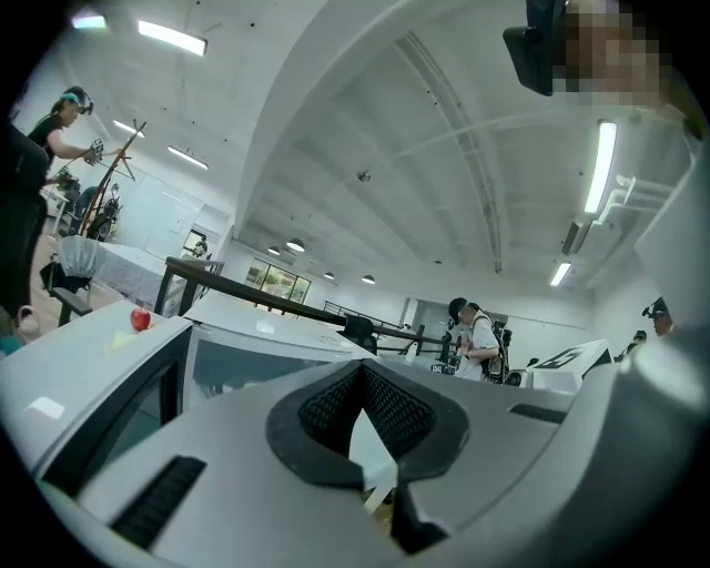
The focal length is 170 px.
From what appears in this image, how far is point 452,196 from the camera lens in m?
2.598

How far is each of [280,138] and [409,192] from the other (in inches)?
98.40

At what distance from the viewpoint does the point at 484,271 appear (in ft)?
14.371

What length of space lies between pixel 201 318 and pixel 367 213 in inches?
161.20

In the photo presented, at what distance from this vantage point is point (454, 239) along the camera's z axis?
3765 mm

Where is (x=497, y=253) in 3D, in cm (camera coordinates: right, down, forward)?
(342.8, -71.6, 334.6)

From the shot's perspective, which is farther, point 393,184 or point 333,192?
point 333,192

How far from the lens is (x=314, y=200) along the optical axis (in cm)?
384.9

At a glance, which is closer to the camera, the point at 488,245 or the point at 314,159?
the point at 314,159

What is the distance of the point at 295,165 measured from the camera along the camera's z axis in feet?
9.702

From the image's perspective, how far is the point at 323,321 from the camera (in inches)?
46.92

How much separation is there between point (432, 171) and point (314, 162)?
2.174m

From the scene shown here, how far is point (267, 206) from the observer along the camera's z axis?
427.1 centimetres

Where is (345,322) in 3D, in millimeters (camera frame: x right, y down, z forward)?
(-84, 303, 1261)

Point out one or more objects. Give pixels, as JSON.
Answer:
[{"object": "open door", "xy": [112, 421]}, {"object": "red apple", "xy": [139, 318]}]

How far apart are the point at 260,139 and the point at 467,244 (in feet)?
14.919

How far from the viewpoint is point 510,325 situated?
11.557ft

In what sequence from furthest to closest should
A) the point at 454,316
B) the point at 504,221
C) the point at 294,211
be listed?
1. the point at 294,211
2. the point at 504,221
3. the point at 454,316
